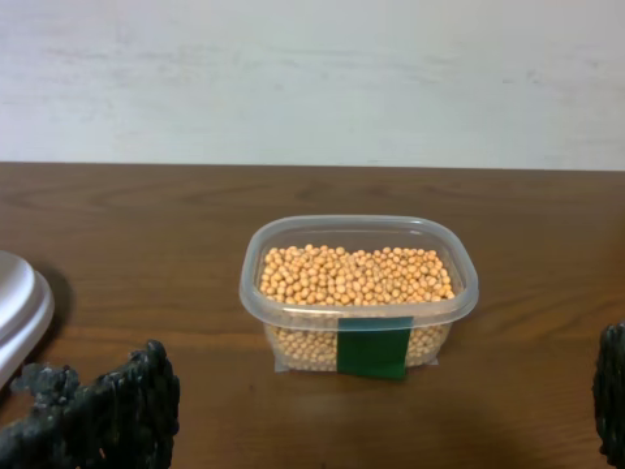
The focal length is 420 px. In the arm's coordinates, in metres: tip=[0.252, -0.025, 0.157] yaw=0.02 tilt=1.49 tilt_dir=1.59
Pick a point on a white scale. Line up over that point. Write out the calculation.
White scale: at (8, 298)
Spot straight below the gripper: below the picture
Gap right in the picture ~ -0.248 m
Gap up in the picture ~ 0.163 m
Picture right, in the arm's axes = (cos(yaw), sin(yaw)) = (cos(0.02), sin(0.02)) = (1.000, 0.020)
Picture up, in the arm's axes = (-sin(yaw), cos(yaw)) = (-0.020, 1.000)
Move = gap right * picture right + gap up * picture up = -0.248 * (1.000, 0.020) + 0.163 * (-0.020, 1.000) = (-0.251, 0.158) m
Target = tip + move = (0.252, -0.025) + (-0.251, 0.158) = (0.001, 0.133) m
Distance to move = sqrt((-0.251)**2 + 0.158**2) = 0.297 m
Already lined up (within 0.02 m)? 0.297 >= 0.02, so no
